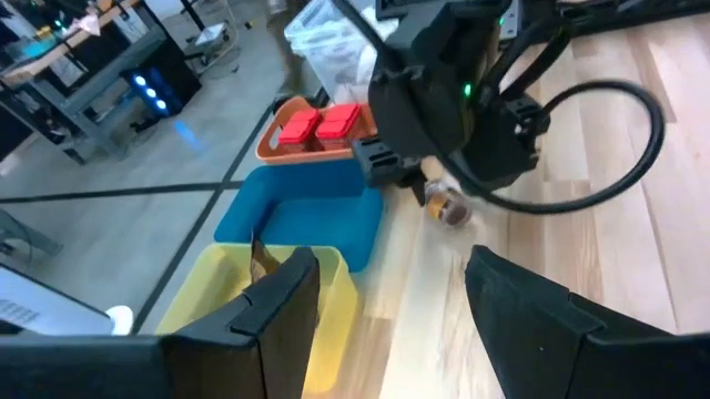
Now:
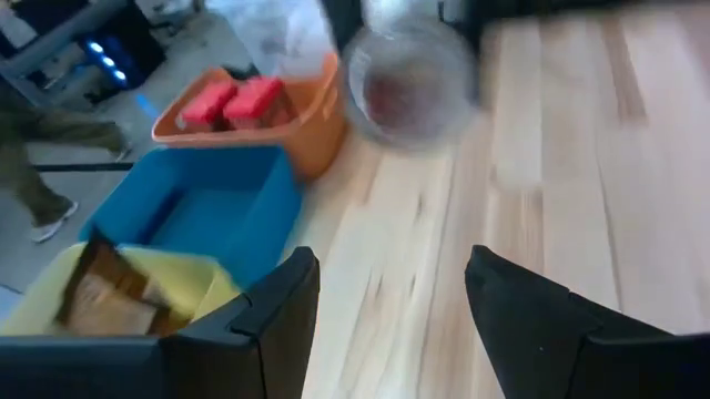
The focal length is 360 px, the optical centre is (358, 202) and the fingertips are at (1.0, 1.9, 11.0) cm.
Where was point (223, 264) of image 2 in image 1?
[342, 254]
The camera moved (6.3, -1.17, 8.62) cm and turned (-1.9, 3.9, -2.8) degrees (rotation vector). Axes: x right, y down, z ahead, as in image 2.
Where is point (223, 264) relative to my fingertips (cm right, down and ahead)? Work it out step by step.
In image 1: (342, 254)
Lens distortion: small
Without the rotation = (342, 254) rotated by (1.9, -3.9, 2.8) degrees = (315, 241)
Disparity in x = 315 - 223 = 92 px
Pixels from centre = 315 - 358 = -43 px
Depth = (focal length * move right - pixels from centre * move ahead) / disparity = (360 * 6.3 - (-43) * 8.62) / 92 = (2268 - (-370.66)) / 92 = 2638.66 / 92 = 28.7 cm
Right of the camera = (x - centre x) * depth / focal length = (223 - 358) * 28.7 / 360 = -10.8 cm
Down from the camera = (y - centre y) * depth / focal length = (264 - 202) * 28.7 / 360 = 4.9 cm
Offset = (right, down, depth) - fingertips = (-10.8, 4.9, 28.7) - (1.0, 1.9, 11.0) = (-11.8, 3.0, 17.7) cm
Would closing now pinch that exact spot? no
